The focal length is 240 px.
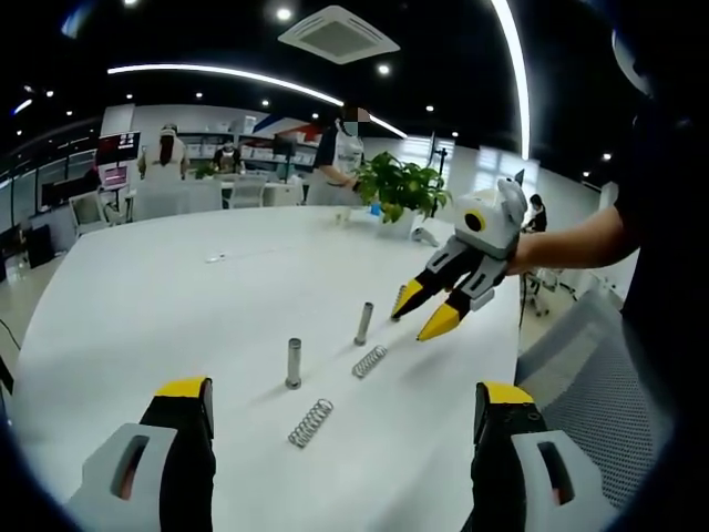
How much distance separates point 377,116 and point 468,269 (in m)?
5.546

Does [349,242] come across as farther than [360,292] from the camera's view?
Yes

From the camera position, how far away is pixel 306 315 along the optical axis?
33.5 centimetres

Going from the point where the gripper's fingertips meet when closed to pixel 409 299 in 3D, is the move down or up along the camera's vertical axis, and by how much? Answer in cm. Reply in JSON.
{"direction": "up", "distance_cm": 3.1}

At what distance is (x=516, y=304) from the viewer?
1.631ft

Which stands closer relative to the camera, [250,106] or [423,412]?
[423,412]

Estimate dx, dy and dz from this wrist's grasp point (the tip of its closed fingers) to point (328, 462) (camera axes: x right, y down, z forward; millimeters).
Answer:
(-21, 91, 27)

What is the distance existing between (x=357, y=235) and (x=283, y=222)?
0.972 feet

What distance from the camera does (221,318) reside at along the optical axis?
286 millimetres

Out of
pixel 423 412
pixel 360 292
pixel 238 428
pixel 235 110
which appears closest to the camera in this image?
pixel 238 428

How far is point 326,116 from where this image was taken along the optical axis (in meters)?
4.767

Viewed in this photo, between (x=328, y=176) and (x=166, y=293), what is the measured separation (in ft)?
4.227

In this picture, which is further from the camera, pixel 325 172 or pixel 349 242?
pixel 325 172

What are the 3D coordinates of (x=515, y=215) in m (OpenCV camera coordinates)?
(0.173, -0.062, 0.195)

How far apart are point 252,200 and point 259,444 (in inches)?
124.20

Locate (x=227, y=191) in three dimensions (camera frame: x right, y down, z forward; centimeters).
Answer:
(-165.2, -113.1, 271.1)

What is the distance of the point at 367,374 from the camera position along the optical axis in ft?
0.811

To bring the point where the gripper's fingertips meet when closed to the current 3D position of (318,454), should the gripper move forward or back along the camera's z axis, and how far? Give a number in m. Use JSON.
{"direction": "forward", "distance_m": 0.032}

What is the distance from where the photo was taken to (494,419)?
0.214 feet

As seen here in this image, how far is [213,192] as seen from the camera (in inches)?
40.90

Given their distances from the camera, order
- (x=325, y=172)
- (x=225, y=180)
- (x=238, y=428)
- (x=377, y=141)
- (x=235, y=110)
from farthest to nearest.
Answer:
1. (x=377, y=141)
2. (x=235, y=110)
3. (x=225, y=180)
4. (x=325, y=172)
5. (x=238, y=428)

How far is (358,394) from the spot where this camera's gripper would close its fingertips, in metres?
0.121

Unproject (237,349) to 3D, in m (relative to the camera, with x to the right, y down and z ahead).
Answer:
(-0.131, 0.087, 0.242)

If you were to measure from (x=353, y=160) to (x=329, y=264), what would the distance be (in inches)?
45.89

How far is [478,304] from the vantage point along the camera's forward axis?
22.5 cm

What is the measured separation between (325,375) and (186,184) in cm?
118.6

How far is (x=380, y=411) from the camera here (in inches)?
7.86
